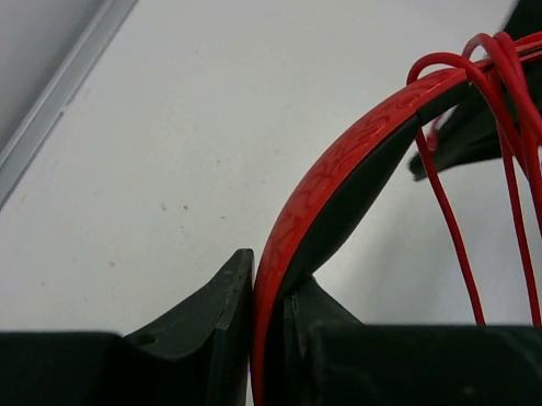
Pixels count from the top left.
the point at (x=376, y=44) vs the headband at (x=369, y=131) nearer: headband at (x=369, y=131)
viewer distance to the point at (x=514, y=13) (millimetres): 208
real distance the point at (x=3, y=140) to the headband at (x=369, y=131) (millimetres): 610
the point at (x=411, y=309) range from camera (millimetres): 475
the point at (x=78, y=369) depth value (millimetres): 34
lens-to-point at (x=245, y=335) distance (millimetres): 114
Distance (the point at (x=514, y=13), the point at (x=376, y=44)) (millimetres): 394
